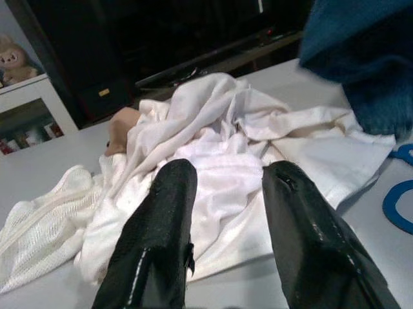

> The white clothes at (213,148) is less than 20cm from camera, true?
No
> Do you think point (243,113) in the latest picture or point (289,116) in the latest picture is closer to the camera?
point (289,116) in the latest picture
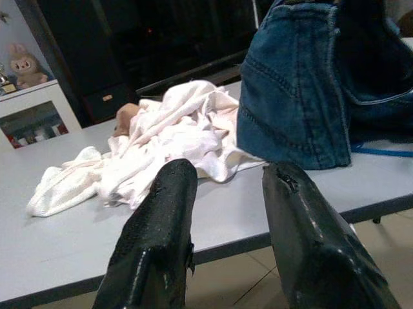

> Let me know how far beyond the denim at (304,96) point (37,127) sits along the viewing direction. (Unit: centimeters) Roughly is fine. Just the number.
98
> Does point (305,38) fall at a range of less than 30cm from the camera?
Yes
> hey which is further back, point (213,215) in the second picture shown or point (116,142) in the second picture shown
point (116,142) in the second picture shown
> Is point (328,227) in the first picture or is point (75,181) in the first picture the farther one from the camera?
point (75,181) in the first picture
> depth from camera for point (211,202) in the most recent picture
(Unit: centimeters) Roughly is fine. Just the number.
29
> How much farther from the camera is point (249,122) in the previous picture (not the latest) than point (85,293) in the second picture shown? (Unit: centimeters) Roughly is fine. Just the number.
10
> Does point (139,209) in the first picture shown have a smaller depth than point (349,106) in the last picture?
Yes
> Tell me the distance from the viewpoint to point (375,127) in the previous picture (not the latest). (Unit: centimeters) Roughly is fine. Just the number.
25
